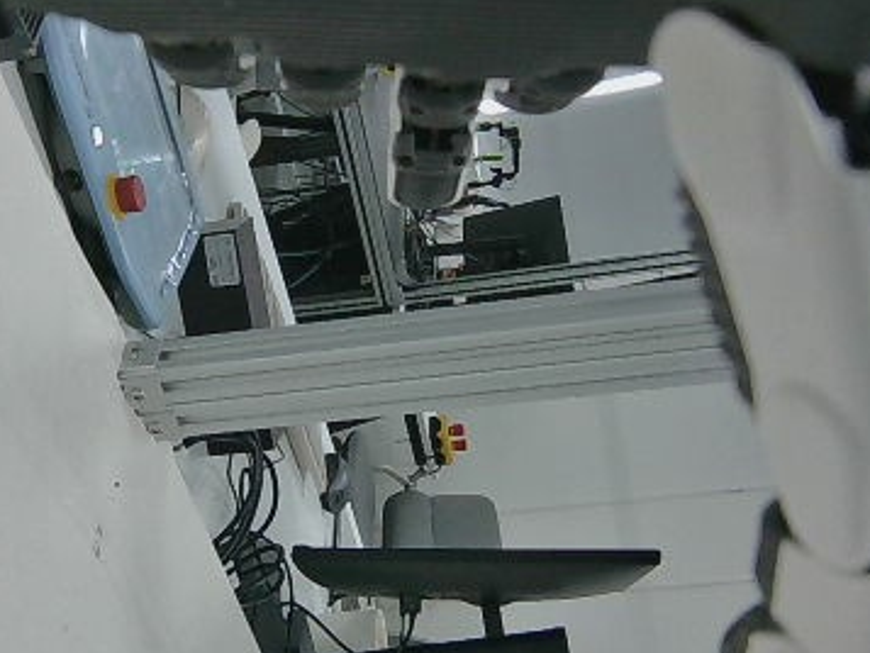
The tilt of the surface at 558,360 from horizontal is 89 deg.
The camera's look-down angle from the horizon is 5 deg.
